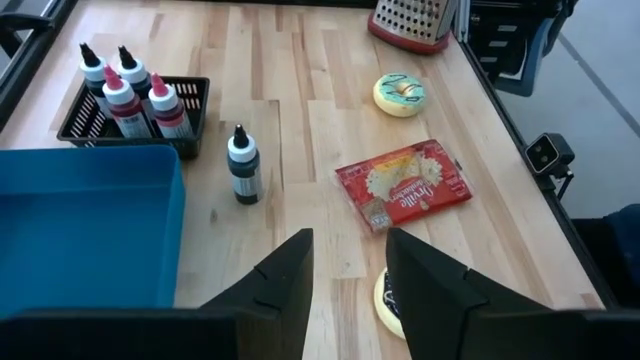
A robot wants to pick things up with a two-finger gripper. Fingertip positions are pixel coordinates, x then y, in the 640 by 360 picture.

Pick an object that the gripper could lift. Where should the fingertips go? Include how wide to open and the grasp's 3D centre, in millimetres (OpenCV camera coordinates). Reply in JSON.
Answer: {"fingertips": [[370, 90], [424, 108]], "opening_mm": 90, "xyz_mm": [120, -134, 520]}

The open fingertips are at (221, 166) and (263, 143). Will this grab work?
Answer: Yes

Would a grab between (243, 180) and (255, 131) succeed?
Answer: Yes

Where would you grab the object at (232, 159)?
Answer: [[216, 159], [266, 152]]

